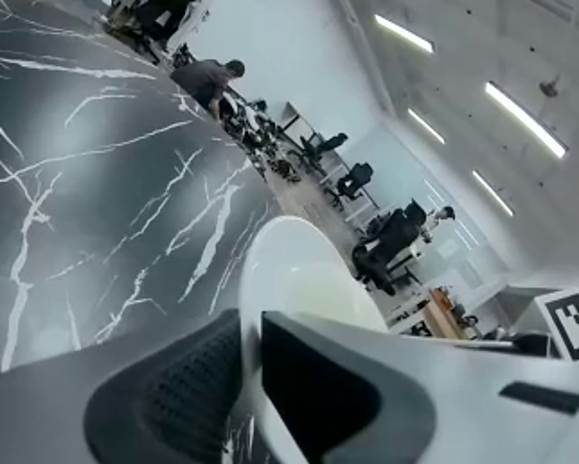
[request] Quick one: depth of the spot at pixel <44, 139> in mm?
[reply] roughly 193 millimeters
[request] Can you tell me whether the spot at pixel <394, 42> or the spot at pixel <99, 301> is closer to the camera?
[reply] the spot at pixel <99, 301>
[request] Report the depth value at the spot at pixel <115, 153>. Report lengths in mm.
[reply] roughly 279 millimeters
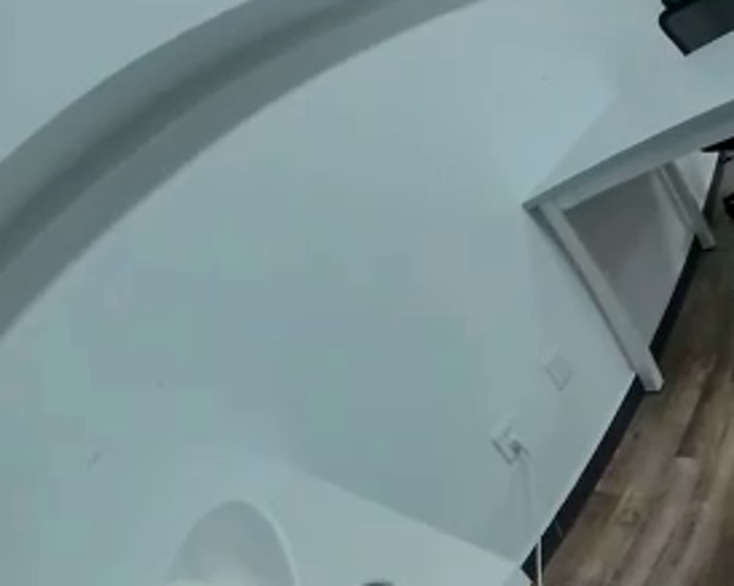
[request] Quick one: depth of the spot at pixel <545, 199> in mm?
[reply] roughly 1139 millimeters
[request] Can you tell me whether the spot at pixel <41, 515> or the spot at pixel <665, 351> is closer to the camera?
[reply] the spot at pixel <41, 515>
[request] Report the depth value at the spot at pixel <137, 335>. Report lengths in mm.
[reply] roughly 675 millimeters
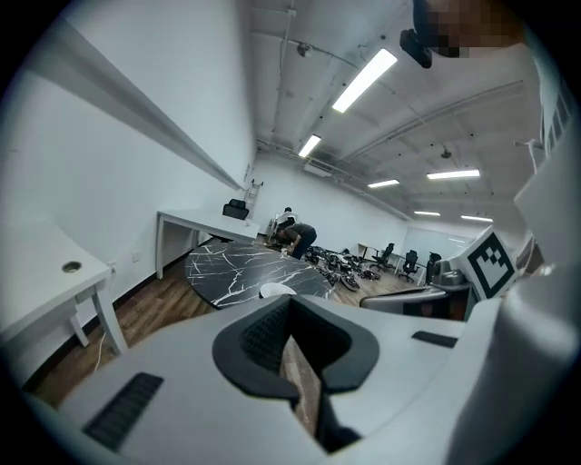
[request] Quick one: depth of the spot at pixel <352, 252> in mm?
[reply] roughly 5500 millimeters
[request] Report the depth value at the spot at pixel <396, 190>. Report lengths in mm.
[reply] roughly 5134 millimeters
